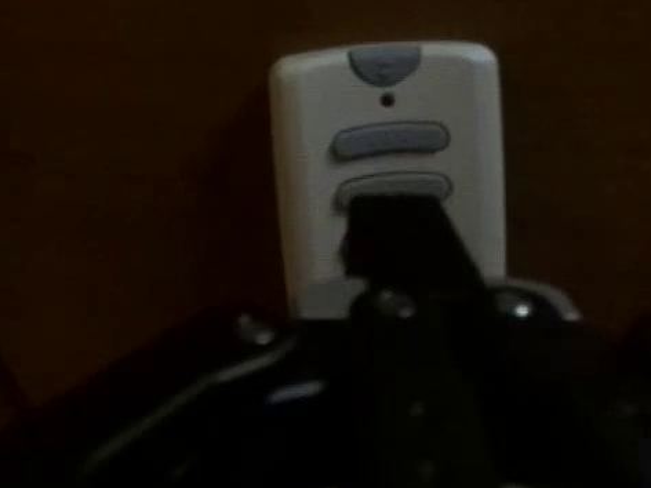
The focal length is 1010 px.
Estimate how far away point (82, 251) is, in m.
0.251
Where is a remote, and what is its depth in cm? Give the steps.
Pixel: (392, 166)
Edge pixels: (274, 185), (504, 169)
Apparent span = sqrt((504 - 274)^2 + (185 - 169)^2) = 231 px
Physical span ≈ 5.1 cm
Depth = focal length * physical span / apparent span = 1010 * 5.1 / 231 = 22.3 cm
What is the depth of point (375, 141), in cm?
22.1
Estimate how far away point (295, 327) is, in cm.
13.3
